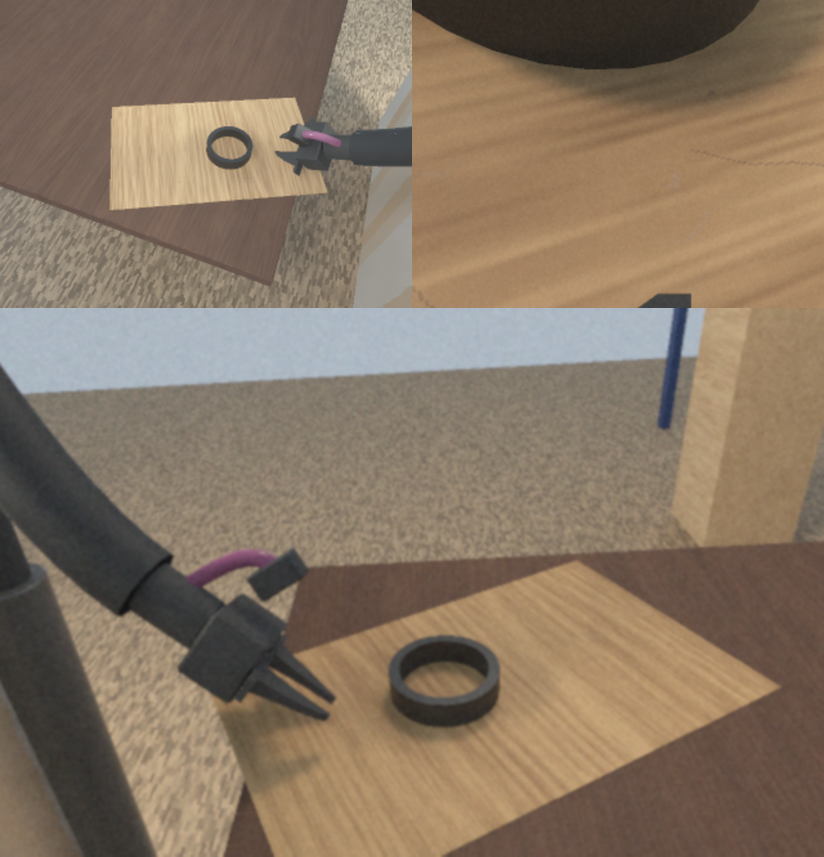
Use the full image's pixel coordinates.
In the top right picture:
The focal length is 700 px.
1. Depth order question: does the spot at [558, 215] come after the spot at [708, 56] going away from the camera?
Nope.
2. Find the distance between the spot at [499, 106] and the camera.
121 mm.
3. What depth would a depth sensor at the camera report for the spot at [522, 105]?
122 mm.
